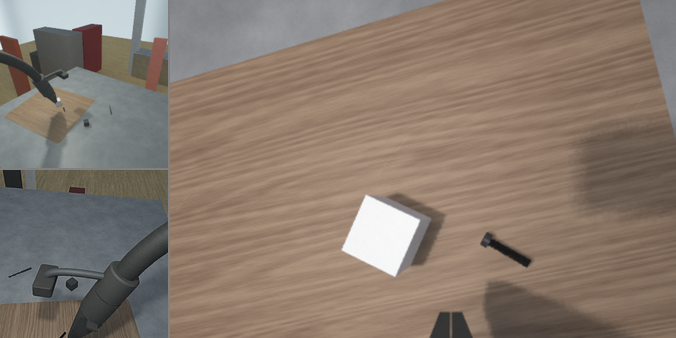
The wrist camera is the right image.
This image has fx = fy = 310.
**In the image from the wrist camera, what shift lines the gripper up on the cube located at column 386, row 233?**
left 36 millimetres, then up 25 millimetres

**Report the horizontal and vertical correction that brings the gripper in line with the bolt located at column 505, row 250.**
right 34 millimetres, then up 6 millimetres

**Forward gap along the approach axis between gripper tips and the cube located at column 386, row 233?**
about 42 millimetres

